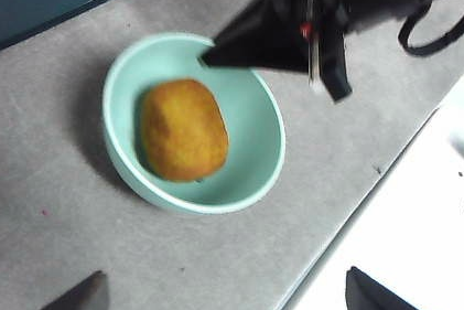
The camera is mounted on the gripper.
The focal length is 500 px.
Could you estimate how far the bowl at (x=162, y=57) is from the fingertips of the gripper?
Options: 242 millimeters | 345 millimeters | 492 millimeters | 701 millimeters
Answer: 242 millimeters
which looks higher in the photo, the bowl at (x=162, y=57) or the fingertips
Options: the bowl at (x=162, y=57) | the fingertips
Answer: the bowl at (x=162, y=57)
